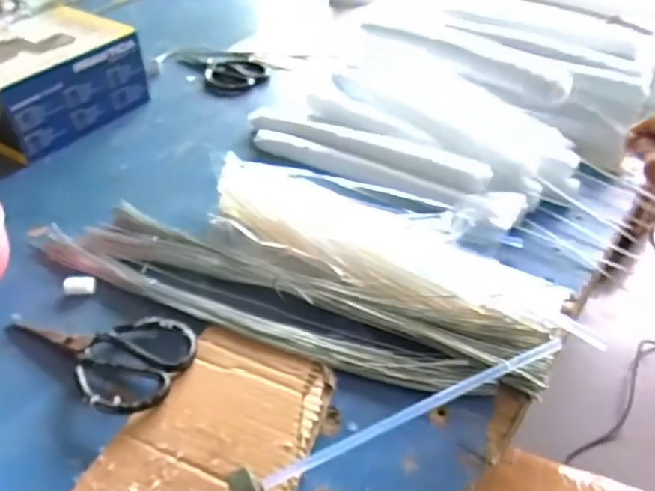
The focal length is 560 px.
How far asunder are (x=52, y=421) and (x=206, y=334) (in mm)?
140

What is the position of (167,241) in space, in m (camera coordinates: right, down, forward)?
(-0.169, -0.004, 0.597)

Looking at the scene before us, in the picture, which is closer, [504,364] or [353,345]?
[504,364]

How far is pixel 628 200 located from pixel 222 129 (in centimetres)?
52.3

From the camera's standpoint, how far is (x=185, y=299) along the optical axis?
543mm

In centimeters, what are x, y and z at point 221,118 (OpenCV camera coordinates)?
(-15.3, -18.2, 81.2)

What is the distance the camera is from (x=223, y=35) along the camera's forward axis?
3.653 feet

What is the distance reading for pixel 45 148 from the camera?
74.9 centimetres

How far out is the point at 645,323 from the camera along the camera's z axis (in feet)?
4.819

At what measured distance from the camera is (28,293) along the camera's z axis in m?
0.568

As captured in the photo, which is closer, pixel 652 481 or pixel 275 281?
pixel 275 281

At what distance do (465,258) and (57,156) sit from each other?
21.88 inches

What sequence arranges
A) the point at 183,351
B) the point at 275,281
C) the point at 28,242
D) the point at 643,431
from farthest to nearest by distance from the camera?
1. the point at 643,431
2. the point at 28,242
3. the point at 275,281
4. the point at 183,351

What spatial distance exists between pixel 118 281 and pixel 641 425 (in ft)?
3.691

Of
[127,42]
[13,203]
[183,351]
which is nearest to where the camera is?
[183,351]

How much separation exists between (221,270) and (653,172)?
0.388 m

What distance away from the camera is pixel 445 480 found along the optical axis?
40.8cm

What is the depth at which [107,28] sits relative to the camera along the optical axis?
79.3 centimetres

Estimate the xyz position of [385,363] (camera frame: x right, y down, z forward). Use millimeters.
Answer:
(50, 100, 480)

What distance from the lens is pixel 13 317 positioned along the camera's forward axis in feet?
1.770

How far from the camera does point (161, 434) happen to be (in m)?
0.435

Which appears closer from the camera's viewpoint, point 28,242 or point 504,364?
point 504,364

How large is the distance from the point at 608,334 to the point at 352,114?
99.6 centimetres
